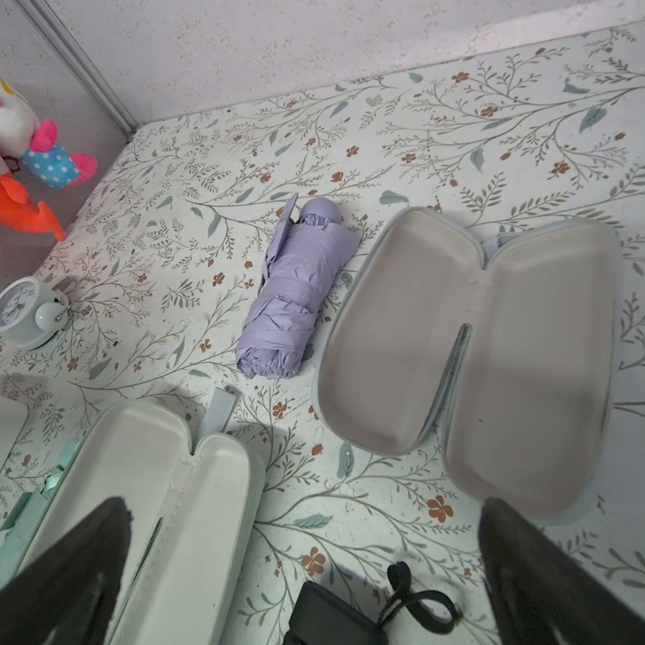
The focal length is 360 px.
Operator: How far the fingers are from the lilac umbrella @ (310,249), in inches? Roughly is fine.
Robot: about 10 inches
